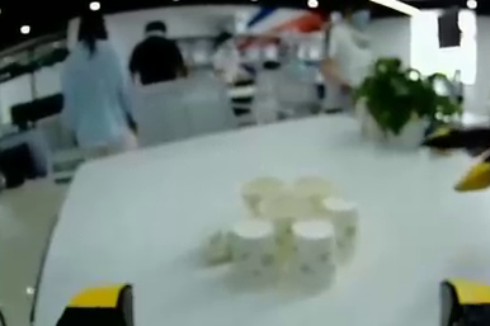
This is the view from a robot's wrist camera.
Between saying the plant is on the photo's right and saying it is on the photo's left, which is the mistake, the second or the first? the second
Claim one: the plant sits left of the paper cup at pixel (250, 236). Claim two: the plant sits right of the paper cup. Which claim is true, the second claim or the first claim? the second claim
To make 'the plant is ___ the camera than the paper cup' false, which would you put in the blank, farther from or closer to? closer to
